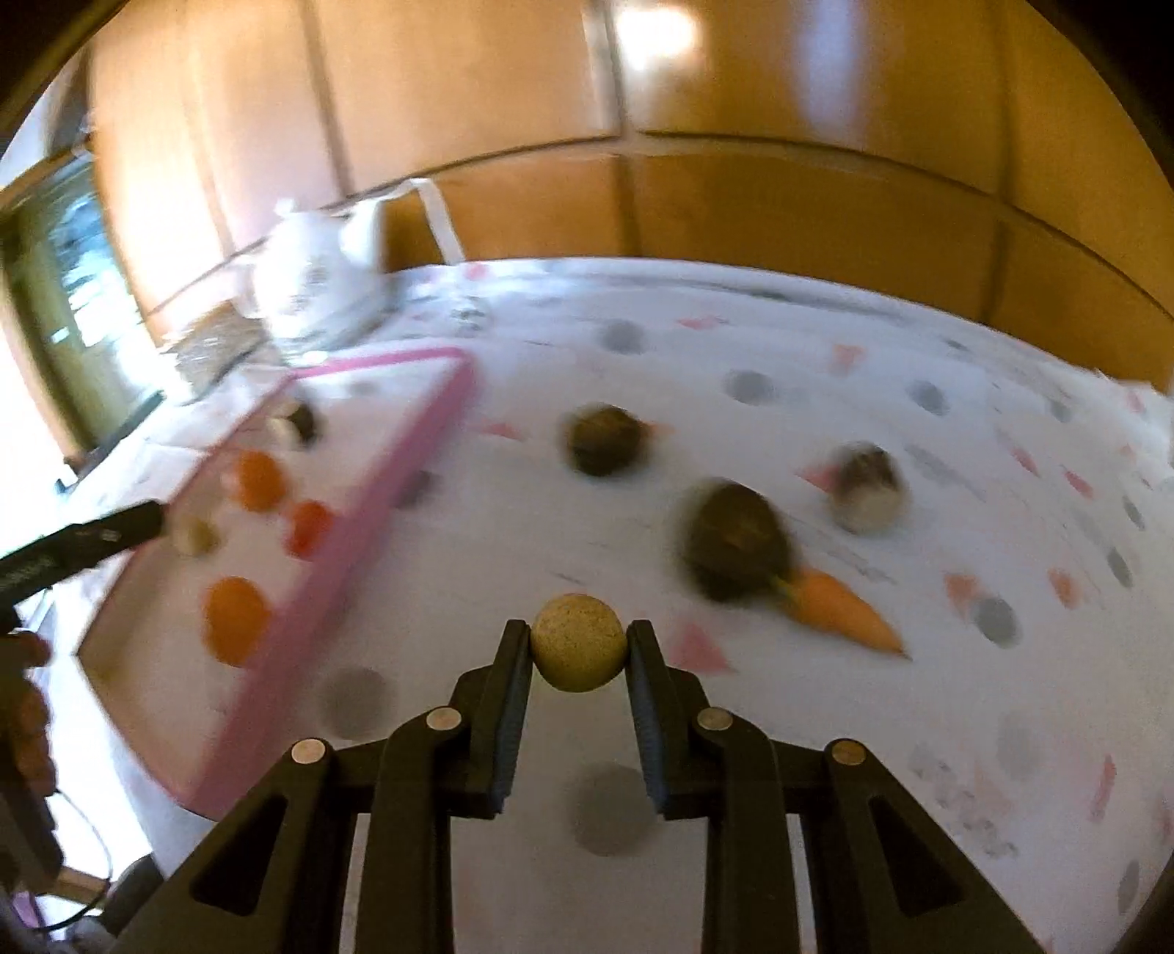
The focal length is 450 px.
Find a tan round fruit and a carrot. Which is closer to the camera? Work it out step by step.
Tan round fruit: at (577, 642), depth ~ 10.6 cm
Carrot: at (836, 610), depth ~ 14.5 cm
Compare the depths: 10.6 < 14.5
Closer to the camera: tan round fruit
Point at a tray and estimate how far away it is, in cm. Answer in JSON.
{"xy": [381, 514], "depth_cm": 20.7}
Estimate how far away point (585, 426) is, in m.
0.225
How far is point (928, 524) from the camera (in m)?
0.180
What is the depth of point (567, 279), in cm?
41.4
